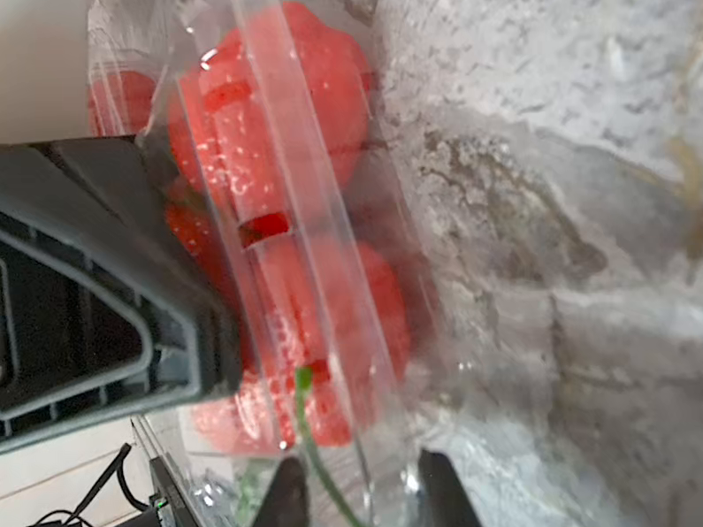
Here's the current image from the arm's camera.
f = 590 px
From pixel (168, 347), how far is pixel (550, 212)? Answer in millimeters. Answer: 71 mm
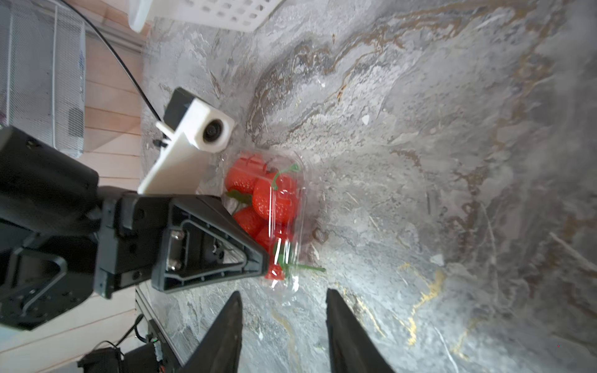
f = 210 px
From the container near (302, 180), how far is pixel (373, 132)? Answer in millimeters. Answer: 68 mm
